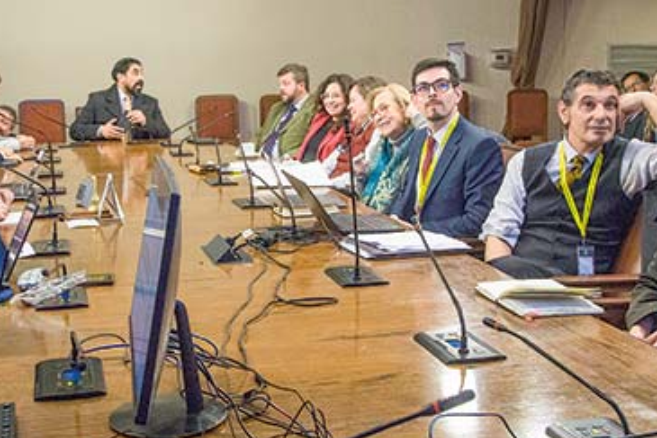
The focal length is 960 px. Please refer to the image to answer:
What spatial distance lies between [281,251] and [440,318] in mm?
800

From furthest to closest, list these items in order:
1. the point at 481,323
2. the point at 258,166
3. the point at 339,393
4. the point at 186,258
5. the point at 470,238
the point at 258,166, the point at 470,238, the point at 186,258, the point at 481,323, the point at 339,393

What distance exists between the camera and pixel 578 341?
1921mm

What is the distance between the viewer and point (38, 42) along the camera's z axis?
7.72 metres

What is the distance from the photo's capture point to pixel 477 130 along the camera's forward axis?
3623 mm

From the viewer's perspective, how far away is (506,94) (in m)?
8.84

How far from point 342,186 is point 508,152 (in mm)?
946

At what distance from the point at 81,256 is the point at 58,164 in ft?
8.22

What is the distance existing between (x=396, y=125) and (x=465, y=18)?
4924 mm

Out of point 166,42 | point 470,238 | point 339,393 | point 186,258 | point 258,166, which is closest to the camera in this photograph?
point 339,393

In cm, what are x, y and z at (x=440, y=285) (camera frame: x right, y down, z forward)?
(27, 16, 237)

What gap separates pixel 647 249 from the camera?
304cm

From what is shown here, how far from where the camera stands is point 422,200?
3.64m

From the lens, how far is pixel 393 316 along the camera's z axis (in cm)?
211

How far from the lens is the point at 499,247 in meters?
3.25

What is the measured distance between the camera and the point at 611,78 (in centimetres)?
318

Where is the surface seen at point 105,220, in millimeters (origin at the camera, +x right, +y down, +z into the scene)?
(-776, 7, 3292)

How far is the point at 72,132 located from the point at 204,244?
4.32 metres

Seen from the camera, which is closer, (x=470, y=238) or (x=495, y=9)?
(x=470, y=238)

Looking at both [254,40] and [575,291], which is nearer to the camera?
[575,291]

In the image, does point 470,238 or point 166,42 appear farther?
point 166,42

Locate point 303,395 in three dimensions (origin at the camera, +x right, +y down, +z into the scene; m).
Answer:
(-0.04, 0.30, 1.62)

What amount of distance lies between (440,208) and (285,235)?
0.87 m
